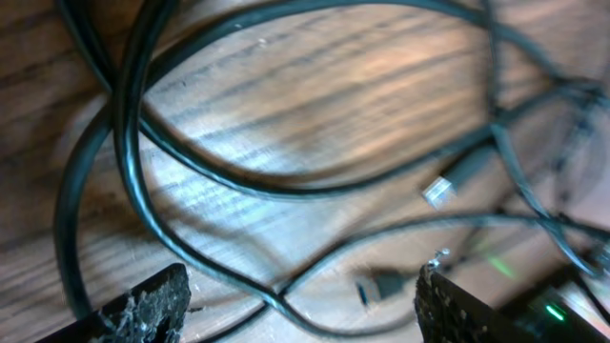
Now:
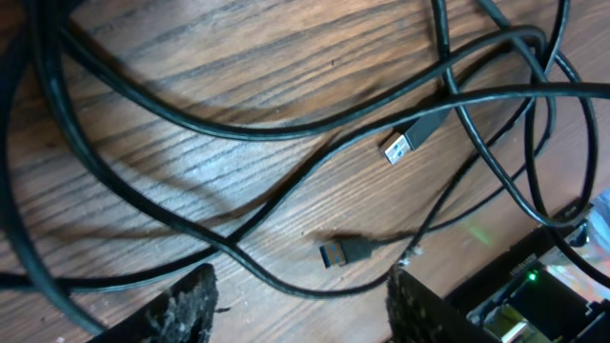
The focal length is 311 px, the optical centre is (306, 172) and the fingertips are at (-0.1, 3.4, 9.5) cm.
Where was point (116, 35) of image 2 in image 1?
[188, 91]
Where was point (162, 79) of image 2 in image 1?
[224, 130]
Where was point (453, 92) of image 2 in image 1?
[501, 141]
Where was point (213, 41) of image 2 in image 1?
[278, 94]
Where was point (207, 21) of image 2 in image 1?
[274, 76]
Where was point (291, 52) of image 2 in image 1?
[348, 102]
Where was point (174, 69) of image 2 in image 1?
[237, 120]
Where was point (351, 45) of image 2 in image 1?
[406, 94]
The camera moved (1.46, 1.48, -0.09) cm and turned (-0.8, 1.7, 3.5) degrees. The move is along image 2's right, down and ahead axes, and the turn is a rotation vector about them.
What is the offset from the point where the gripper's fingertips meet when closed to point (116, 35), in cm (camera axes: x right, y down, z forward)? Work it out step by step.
In image 1: (188, 91)
Lens distortion: small
Corrected for the turn = (188, 91) rotated by (0.8, -1.7, -3.5) degrees = (172, 93)
Parallax in y = 93 - 35 = 58 px
Pixels from centre = 93 - 172 = -79 px
Depth = (focal length * move down - pixels from centre * move ahead) / parallax = (311 * 1.48 - (-79) * (-0.09)) / 58 = (460.28 - 7.11) / 58 = 453.17 / 58 = 7.8 cm
Right of the camera = (x - centre x) * depth / focal length = (116 - 306) * 7.8 / 311 = -4.8 cm
Down from the camera = (y - centre y) * depth / focal length = (35 - 172) * 7.8 / 311 = -3.4 cm
Offset = (right, down, depth) - fingertips = (-4.8, -3.4, 7.8) - (-0.1, 3.4, 9.5) = (-4.7, -6.8, -1.7) cm
Would closing now pinch that exact spot? no
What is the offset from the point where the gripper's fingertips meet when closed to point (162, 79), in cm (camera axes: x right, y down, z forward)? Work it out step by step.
In image 1: (224, 130)
Lens distortion: small
Corrected for the turn = (224, 130) rotated by (0.8, -1.7, -3.5) degrees = (211, 131)
Parallax in y = 131 - 79 = 52 px
Pixels from centre = 131 - 172 = -41 px
Depth = (focal length * move down - pixels from centre * move ahead) / parallax = (311 * 1.48 - (-41) * (-0.09)) / 52 = (460.28 - 3.69) / 52 = 456.59 / 52 = 8.8 cm
Right of the camera = (x - centre x) * depth / focal length = (162 - 306) * 8.8 / 311 = -4.1 cm
Down from the camera = (y - centre y) * depth / focal length = (79 - 172) * 8.8 / 311 = -2.6 cm
Offset = (right, down, depth) - fingertips = (-4.1, -2.6, 8.8) - (-0.1, 3.4, 9.5) = (-4.0, -6.0, -0.7) cm
Would closing now pinch that exact spot? no
